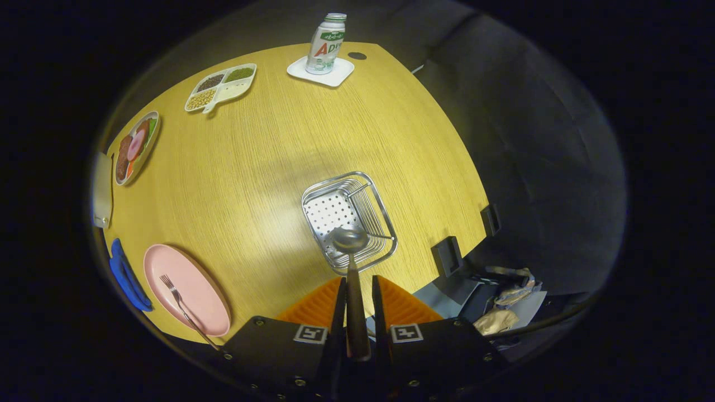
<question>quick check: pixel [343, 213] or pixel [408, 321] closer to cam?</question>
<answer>pixel [408, 321]</answer>
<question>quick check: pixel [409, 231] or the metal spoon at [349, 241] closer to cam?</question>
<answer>metal spoon at [349, 241]</answer>
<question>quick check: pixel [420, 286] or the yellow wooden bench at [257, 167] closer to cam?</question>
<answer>yellow wooden bench at [257, 167]</answer>
